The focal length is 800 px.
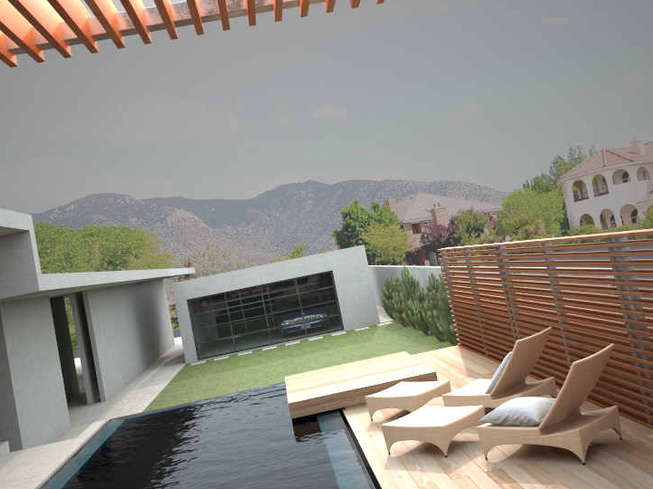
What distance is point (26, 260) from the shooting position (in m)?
12.0

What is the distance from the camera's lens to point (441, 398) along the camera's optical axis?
33.6 feet

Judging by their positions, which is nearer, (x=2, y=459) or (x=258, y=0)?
(x=258, y=0)

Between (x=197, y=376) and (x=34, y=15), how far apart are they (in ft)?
69.7

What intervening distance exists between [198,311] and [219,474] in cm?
1944

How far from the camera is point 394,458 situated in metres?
7.92

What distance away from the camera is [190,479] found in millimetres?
8749

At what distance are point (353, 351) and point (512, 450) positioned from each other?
47.0ft

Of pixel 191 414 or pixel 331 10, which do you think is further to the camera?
pixel 191 414

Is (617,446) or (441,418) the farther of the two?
(441,418)

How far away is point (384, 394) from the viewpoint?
977cm

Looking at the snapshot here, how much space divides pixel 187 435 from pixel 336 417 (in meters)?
2.25

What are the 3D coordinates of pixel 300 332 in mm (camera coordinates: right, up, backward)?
(-897, -3046, -28133)

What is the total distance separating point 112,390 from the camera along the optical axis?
22558 millimetres

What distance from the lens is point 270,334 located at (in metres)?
28.1

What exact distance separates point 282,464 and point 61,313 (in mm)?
17388

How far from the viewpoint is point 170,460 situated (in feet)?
32.4

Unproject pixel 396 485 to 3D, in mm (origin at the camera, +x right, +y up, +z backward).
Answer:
(602, -2060, -7047)

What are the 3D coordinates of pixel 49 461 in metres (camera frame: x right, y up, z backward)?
(-3.83, -2.99, -11.33)

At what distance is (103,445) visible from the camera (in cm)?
1170

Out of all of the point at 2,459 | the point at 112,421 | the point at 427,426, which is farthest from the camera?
the point at 112,421

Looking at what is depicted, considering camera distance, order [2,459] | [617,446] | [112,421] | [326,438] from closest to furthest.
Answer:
[617,446] < [326,438] < [2,459] < [112,421]

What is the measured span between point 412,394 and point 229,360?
1710 centimetres
